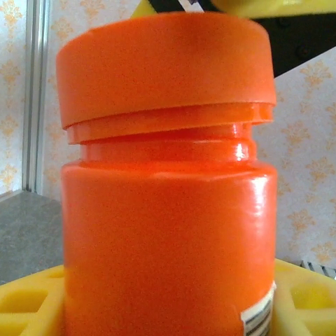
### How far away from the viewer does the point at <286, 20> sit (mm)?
108 millimeters.

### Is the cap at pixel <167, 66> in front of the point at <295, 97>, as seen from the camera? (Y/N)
Y.

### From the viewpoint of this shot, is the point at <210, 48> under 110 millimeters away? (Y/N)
Y.

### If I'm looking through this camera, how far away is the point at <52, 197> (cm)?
76.7 centimeters.

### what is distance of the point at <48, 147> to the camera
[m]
0.732 meters.

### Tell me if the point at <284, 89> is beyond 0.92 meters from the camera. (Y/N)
N.

